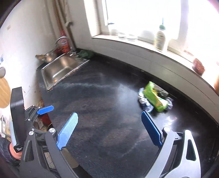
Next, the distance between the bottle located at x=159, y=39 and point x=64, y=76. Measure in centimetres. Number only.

61.3

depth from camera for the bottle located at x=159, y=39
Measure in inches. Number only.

10.6

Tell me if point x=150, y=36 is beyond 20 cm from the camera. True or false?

true

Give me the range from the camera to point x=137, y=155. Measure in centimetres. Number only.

21.9

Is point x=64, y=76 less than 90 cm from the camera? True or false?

true

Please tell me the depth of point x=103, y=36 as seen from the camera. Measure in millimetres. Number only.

498

